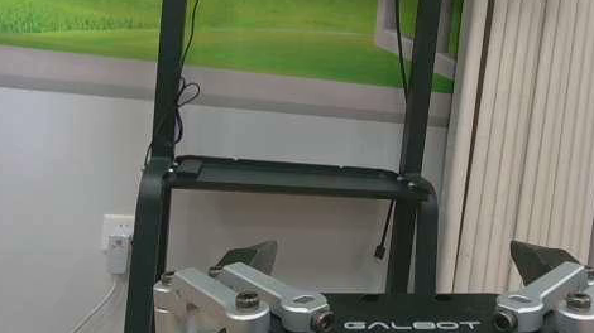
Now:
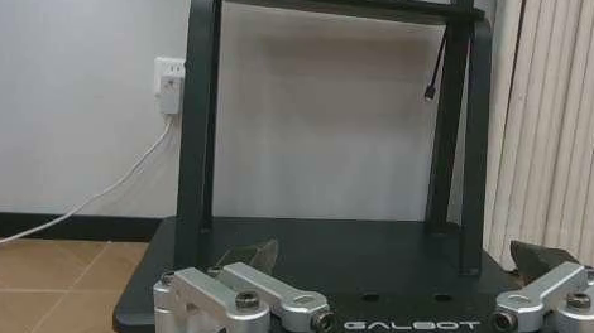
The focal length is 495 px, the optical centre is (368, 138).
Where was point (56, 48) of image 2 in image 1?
[0, 208]
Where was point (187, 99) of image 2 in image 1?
[132, 293]
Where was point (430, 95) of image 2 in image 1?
[380, 255]
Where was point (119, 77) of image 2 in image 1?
[66, 235]
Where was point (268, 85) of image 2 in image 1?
[220, 237]
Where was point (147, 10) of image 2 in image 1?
[97, 169]
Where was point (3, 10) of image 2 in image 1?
out of view
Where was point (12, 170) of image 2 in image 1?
out of view
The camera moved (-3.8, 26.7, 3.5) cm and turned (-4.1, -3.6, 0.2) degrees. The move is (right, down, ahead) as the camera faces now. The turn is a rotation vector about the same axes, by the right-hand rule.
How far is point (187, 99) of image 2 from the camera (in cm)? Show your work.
Match in image 1: (132, 293)
Lens distortion: small
Without the rotation = (132, 293) rotated by (4.1, 3.6, -0.2) degrees = (174, 252)
Parallax in y = 252 - 99 = 153 px
Pixels from centre = 252 - 138 = 114 px
Depth = (focal length × move down - pixels from centre × move ahead) / parallax = (495 × 26.7 - 114 × 3.5) / 153 = (13216.5 - 399) / 153 = 12817.5 / 153 = 83.8 cm
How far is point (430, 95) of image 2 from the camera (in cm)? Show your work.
Match in image 1: (380, 255)
Lens distortion: small
Without the rotation = (380, 255) rotated by (4.1, 3.6, -0.2) degrees = (411, 218)
Parallax in y = 218 - 95 = 123 px
Pixels from centre = 218 - 138 = 80 px
Depth = (focal length × move down - pixels from centre × move ahead) / parallax = (495 × 26.7 - 80 × 3.5) / 123 = (13216.5 - 280) / 123 = 12936.5 / 123 = 105.2 cm
